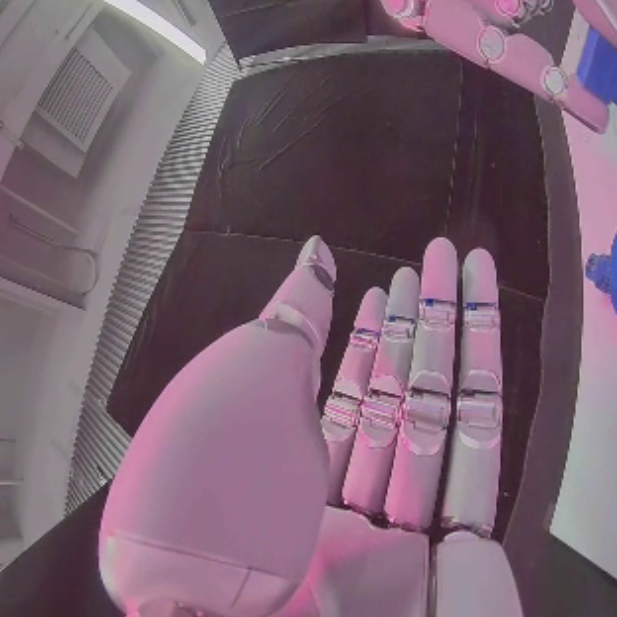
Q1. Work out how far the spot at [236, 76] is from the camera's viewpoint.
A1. ~126.1 cm.

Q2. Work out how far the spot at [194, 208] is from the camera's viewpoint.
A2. ~107.1 cm.

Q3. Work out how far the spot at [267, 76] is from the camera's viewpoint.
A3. ~114.0 cm.

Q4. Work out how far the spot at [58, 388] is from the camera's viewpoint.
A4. ~109.8 cm.

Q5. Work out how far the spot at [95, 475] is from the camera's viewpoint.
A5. ~92.8 cm.

